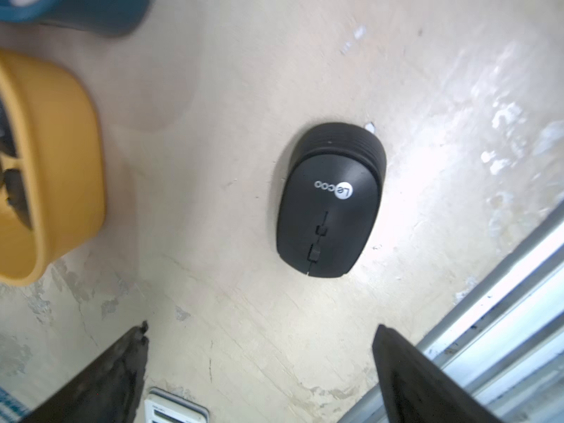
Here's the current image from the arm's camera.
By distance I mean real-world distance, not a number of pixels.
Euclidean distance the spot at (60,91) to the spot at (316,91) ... 6.6 inches
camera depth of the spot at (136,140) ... 7.0 inches
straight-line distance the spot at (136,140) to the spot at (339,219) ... 6.4 inches
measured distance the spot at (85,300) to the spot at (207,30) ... 11.2 inches
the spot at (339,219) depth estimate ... 5.5 inches
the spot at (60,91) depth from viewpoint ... 5.7 inches
